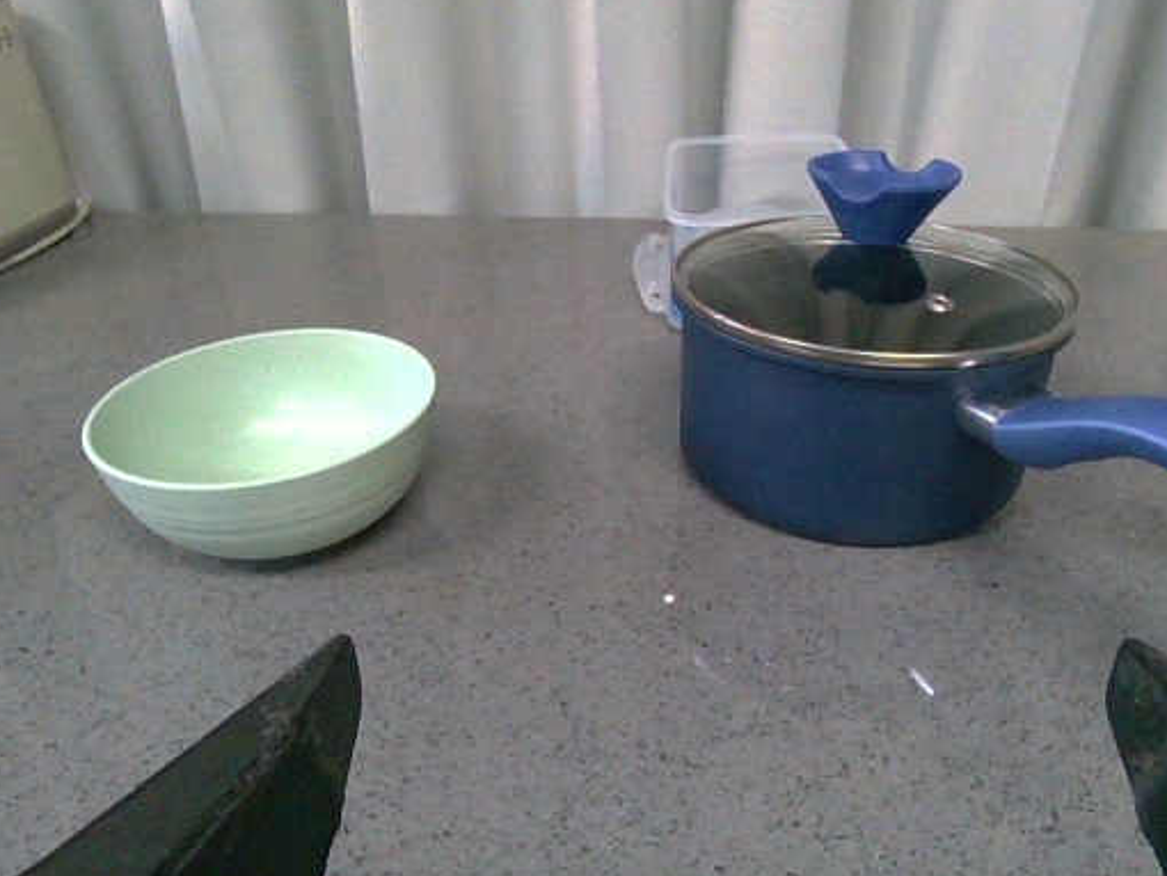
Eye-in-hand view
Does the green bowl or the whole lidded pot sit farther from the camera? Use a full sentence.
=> Of the green bowl and the whole lidded pot, the one with the larger depth is the green bowl.
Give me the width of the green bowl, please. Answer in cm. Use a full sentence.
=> Edge to edge, the green bowl spans 11.8cm.
